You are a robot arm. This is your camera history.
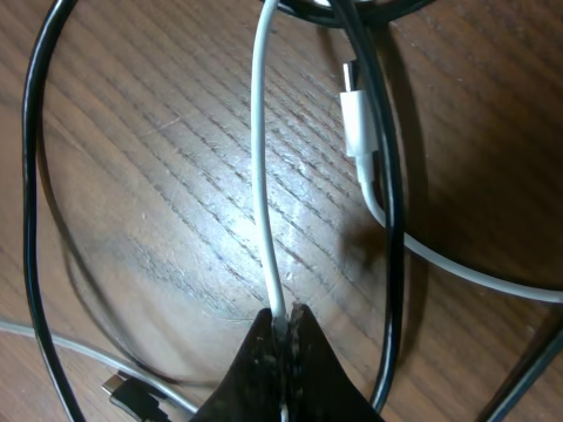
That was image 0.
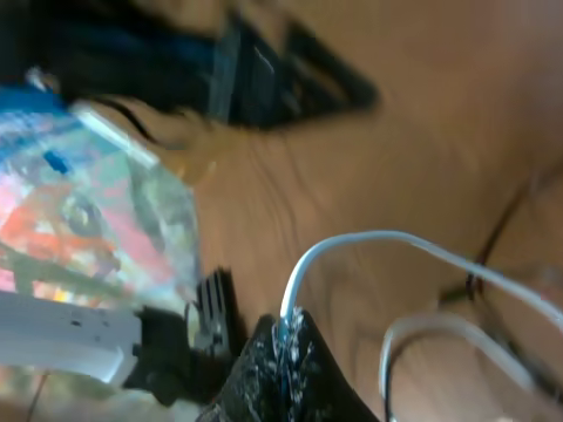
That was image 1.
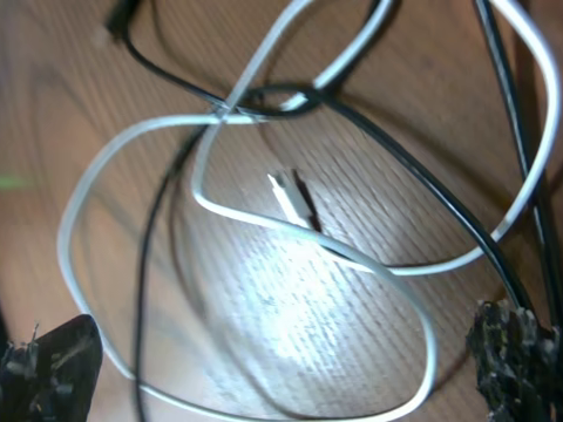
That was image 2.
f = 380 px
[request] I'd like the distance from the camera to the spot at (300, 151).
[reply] 171 millimeters
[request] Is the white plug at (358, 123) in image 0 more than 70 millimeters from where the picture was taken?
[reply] yes
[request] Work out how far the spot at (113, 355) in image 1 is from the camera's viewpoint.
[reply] 384 millimeters
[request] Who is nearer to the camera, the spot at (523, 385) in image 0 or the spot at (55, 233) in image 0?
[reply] the spot at (523, 385) in image 0
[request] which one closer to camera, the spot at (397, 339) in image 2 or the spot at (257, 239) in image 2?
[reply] the spot at (397, 339) in image 2
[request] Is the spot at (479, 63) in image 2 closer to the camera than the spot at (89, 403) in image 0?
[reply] yes
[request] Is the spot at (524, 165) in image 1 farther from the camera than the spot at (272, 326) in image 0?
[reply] yes
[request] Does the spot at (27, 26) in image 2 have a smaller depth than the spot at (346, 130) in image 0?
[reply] no
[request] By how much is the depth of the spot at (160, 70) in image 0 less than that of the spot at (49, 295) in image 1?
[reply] 947 millimeters
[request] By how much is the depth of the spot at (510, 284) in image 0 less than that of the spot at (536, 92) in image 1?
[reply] 351 millimeters
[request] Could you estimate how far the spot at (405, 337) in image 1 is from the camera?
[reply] 399 millimeters
